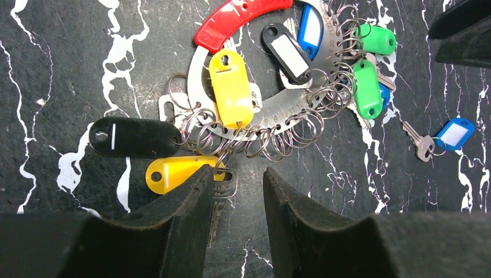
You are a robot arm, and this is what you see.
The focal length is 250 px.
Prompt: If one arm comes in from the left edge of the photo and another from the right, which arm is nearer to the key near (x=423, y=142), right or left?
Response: right

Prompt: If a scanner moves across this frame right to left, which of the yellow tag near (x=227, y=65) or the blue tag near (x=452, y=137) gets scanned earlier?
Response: the blue tag

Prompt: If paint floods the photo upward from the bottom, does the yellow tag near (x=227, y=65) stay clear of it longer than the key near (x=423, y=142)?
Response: yes

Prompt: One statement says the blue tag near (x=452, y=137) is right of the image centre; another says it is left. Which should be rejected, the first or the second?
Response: the second

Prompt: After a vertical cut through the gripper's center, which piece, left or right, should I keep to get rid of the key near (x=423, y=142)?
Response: left

